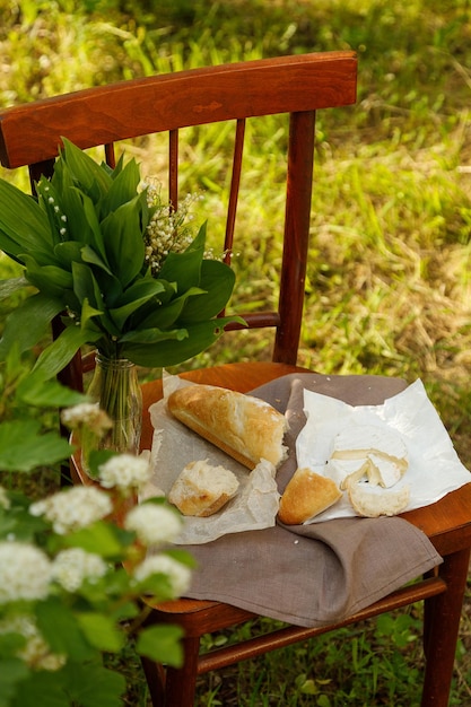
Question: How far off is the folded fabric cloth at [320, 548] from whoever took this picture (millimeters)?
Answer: 1887 millimeters

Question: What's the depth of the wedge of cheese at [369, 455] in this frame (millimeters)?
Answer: 1961 millimeters

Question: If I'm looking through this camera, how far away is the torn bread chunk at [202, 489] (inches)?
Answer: 74.5 inches

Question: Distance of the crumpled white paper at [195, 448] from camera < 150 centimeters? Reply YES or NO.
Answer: NO

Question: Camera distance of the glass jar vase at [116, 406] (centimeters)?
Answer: 192.8 centimeters

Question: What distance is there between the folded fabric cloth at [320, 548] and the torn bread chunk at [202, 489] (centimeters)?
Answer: 15.8 centimeters

